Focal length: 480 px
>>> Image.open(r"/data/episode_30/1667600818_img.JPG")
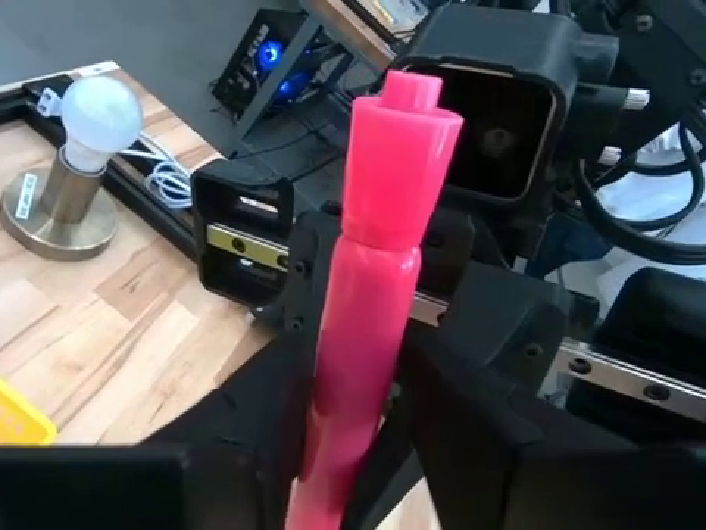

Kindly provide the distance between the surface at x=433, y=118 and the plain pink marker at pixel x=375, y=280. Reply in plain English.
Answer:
Measured in 3D, the distance from the surface at x=433, y=118 to the plain pink marker at pixel x=375, y=280 is 2.9 cm.
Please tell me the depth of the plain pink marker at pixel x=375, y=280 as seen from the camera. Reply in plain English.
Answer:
Judging by eye, the plain pink marker at pixel x=375, y=280 is 8.7 cm from the camera.
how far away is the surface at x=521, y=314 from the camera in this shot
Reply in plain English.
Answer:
The surface at x=521, y=314 sits 12.9 cm from the camera.
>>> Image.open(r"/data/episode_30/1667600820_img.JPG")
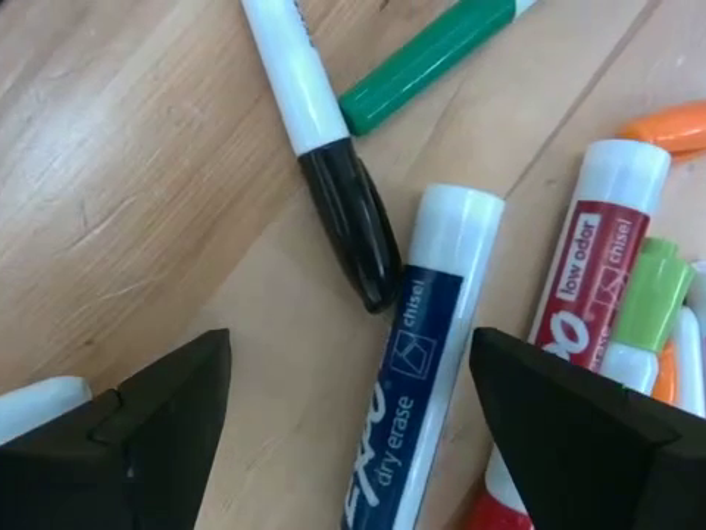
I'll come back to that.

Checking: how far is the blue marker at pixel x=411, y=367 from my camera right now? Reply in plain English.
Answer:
Relative to the camera, the blue marker at pixel x=411, y=367 sits at a depth of 10.1 cm.
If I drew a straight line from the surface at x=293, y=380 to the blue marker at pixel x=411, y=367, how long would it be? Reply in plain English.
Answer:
The vector from the surface at x=293, y=380 to the blue marker at pixel x=411, y=367 has a length of 2.7 cm.
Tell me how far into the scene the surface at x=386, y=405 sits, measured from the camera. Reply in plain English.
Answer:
Measured from the camera, the surface at x=386, y=405 is 10.2 cm away.
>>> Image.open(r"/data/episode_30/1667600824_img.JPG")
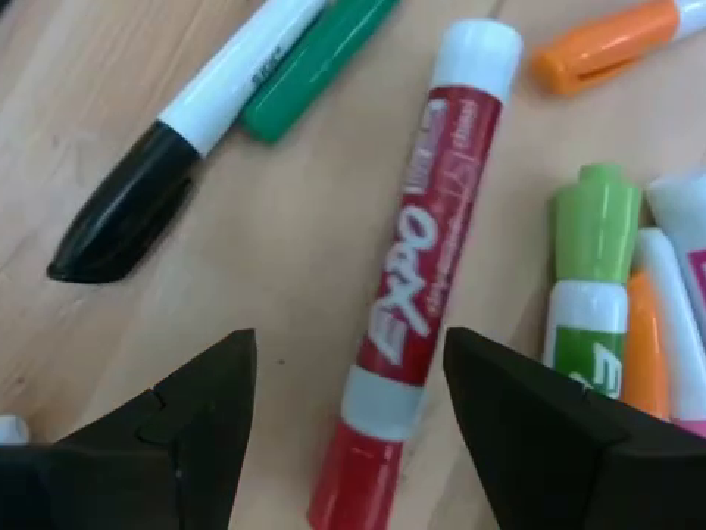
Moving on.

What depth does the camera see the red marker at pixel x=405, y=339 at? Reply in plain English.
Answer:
Relative to the camera, the red marker at pixel x=405, y=339 sits at a depth of 10.3 cm.
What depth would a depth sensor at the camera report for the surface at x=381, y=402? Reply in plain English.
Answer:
In this image, the depth of the surface at x=381, y=402 is roughly 10.2 cm.
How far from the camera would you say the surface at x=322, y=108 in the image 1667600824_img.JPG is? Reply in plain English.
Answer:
Looking through the camera, the surface at x=322, y=108 in the image 1667600824_img.JPG is about 11.3 cm away.
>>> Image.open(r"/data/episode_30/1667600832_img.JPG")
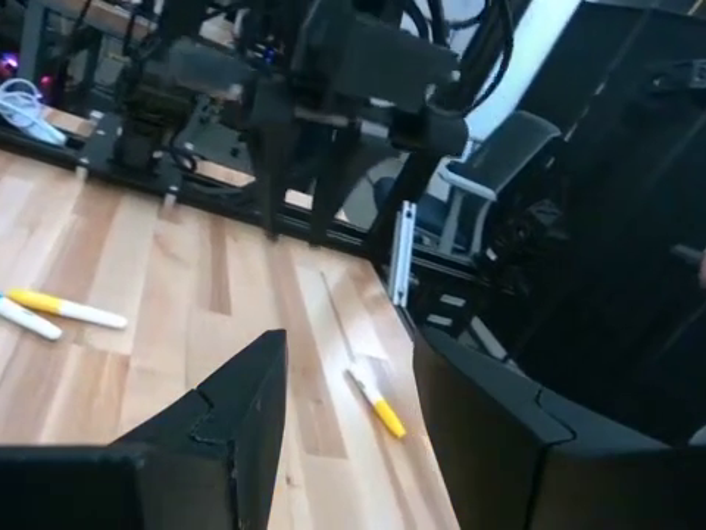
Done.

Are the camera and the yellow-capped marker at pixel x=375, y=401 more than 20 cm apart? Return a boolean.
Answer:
True
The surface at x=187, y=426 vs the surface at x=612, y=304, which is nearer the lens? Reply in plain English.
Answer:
For the surface at x=187, y=426 versus the surface at x=612, y=304, closer to the camera is the surface at x=187, y=426.
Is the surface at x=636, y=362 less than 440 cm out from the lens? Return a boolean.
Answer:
True
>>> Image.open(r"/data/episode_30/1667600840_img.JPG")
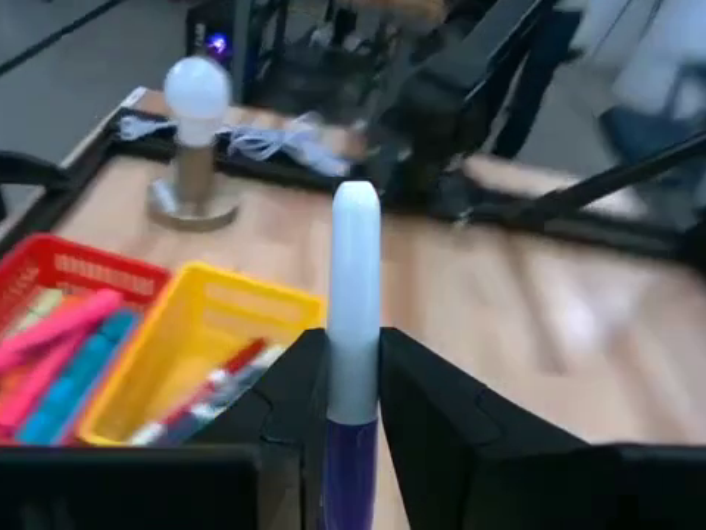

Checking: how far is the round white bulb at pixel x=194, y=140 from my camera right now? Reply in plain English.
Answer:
From the lens, the round white bulb at pixel x=194, y=140 is about 44.3 cm away.
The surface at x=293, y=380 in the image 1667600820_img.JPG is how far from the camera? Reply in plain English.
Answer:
From the lens, the surface at x=293, y=380 in the image 1667600820_img.JPG is about 10.8 cm away.
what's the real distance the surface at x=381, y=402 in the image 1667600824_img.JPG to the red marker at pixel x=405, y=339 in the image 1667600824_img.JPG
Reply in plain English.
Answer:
The straight-line distance between the surface at x=381, y=402 in the image 1667600824_img.JPG and the red marker at pixel x=405, y=339 in the image 1667600824_img.JPG is 1.4 cm.
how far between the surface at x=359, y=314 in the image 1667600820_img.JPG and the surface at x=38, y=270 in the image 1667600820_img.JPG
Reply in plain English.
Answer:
The Euclidean distance from the surface at x=359, y=314 in the image 1667600820_img.JPG to the surface at x=38, y=270 in the image 1667600820_img.JPG measures 6.8 cm.
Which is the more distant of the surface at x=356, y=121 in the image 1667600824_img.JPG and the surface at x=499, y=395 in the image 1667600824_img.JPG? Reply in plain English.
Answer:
Measured from the camera, the farther of the surface at x=356, y=121 in the image 1667600824_img.JPG and the surface at x=499, y=395 in the image 1667600824_img.JPG is the surface at x=356, y=121 in the image 1667600824_img.JPG.
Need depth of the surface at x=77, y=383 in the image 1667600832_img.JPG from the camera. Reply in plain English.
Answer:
The camera is separated from the surface at x=77, y=383 in the image 1667600832_img.JPG by 31.6 cm.
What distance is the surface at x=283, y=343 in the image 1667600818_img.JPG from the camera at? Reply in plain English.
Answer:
Seen from the camera, the surface at x=283, y=343 in the image 1667600818_img.JPG lies at a depth of 9.4 cm.
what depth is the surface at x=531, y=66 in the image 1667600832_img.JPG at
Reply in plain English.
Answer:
Looking through the camera, the surface at x=531, y=66 in the image 1667600832_img.JPG is about 276.3 cm away.
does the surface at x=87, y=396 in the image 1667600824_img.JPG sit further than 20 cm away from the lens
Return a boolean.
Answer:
False
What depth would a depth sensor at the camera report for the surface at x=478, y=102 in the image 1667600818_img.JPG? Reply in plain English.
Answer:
In camera coordinates, the surface at x=478, y=102 in the image 1667600818_img.JPG has a depth of 13.9 cm.
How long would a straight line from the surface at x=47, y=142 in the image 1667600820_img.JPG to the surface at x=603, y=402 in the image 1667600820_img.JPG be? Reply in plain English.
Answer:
Taking depth into account, the surface at x=47, y=142 in the image 1667600820_img.JPG and the surface at x=603, y=402 in the image 1667600820_img.JPG are 10.7 cm apart.
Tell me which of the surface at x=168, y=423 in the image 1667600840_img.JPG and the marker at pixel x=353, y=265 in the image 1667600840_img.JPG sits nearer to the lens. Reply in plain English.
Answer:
For the surface at x=168, y=423 in the image 1667600840_img.JPG versus the marker at pixel x=353, y=265 in the image 1667600840_img.JPG, closer to the camera is the marker at pixel x=353, y=265 in the image 1667600840_img.JPG.
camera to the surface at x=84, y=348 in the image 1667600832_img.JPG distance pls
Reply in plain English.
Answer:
The surface at x=84, y=348 in the image 1667600832_img.JPG has a depth from the camera of 34.4 cm.
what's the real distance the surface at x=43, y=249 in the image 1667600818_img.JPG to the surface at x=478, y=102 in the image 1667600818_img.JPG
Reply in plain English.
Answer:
The straight-line distance between the surface at x=43, y=249 in the image 1667600818_img.JPG and the surface at x=478, y=102 in the image 1667600818_img.JPG is 38.7 cm.
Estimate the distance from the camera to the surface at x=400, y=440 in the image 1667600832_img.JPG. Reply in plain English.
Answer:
The camera sees the surface at x=400, y=440 in the image 1667600832_img.JPG at a depth of 42.8 cm.
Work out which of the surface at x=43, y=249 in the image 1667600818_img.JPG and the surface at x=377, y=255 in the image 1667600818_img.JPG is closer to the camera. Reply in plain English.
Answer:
Weighing the surface at x=43, y=249 in the image 1667600818_img.JPG against the surface at x=377, y=255 in the image 1667600818_img.JPG for camera distance, the nearer is the surface at x=377, y=255 in the image 1667600818_img.JPG.
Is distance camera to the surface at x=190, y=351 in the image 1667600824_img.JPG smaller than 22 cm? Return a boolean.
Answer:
True
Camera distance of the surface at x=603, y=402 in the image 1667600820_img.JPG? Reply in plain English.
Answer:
The range from the camera to the surface at x=603, y=402 in the image 1667600820_img.JPG is 7.3 cm.
